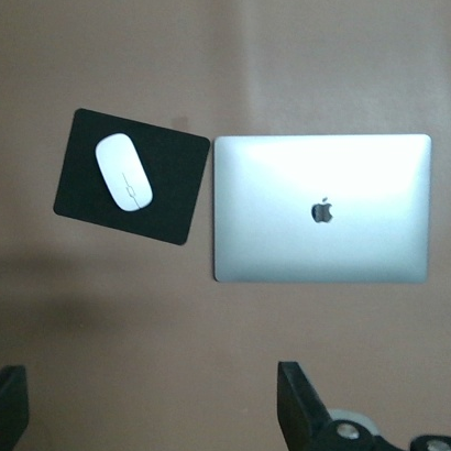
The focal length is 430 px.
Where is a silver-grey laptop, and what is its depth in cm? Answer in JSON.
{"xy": [314, 207], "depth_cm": 60.8}
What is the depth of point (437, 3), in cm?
58.3
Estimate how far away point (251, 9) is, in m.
0.60
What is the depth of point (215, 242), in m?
0.62
